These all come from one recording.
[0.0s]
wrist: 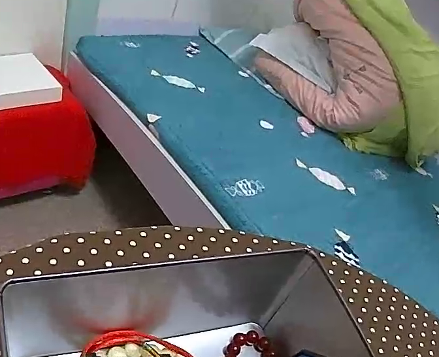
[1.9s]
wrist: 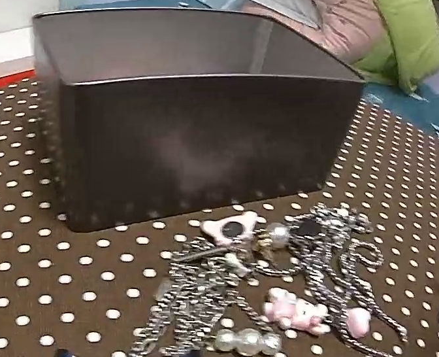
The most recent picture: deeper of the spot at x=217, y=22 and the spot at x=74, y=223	the spot at x=217, y=22
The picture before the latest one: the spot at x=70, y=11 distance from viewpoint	1189 millimetres
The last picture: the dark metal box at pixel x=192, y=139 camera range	156 millimetres
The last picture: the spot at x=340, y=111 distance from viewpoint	186 millimetres
